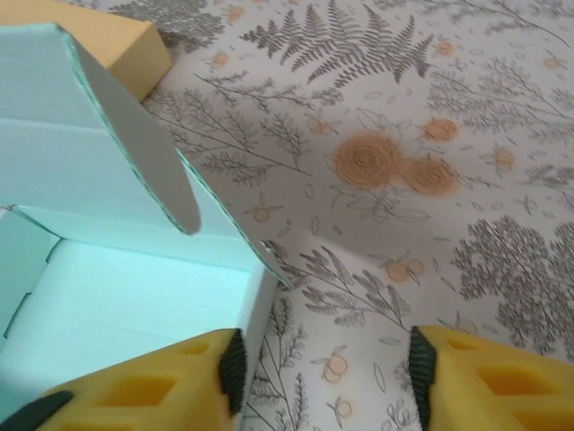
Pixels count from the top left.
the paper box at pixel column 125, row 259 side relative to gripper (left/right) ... left
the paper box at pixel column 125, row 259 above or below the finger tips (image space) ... above
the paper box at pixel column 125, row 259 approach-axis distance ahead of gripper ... 13.1 cm
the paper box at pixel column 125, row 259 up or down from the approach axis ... down
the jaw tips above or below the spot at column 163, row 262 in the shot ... below
